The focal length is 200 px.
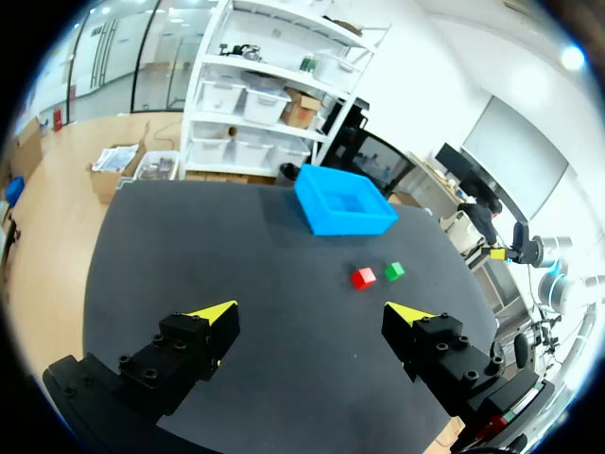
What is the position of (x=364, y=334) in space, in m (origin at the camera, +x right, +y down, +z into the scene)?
(0.090, 0.173, 0.296)

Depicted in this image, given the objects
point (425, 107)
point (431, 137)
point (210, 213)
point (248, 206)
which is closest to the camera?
point (210, 213)

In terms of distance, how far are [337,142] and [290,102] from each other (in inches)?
19.58

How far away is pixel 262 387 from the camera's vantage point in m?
0.182

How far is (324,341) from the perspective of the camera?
0.856 ft

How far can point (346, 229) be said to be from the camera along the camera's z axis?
1.433 feet

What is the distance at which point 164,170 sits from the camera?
1088 mm

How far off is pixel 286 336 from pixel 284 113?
153.0 centimetres

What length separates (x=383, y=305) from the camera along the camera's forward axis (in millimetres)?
356

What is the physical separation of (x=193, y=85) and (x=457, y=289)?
1.672 m

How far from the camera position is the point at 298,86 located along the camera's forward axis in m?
1.433

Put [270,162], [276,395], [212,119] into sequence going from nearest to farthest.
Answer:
[276,395] < [212,119] < [270,162]

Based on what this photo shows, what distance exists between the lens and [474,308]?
50.3cm

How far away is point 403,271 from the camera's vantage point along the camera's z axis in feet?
1.337

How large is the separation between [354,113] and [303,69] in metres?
0.719

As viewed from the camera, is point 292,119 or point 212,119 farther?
point 292,119

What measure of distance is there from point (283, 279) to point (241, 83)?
4.489ft

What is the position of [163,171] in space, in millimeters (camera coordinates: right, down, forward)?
(-1041, -421, 1076)

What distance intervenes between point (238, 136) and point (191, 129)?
0.385 m

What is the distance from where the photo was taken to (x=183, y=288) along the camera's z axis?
22.1 cm

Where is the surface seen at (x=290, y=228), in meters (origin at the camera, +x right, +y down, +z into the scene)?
(-0.040, -0.006, 0.392)

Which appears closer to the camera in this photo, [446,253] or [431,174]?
[446,253]
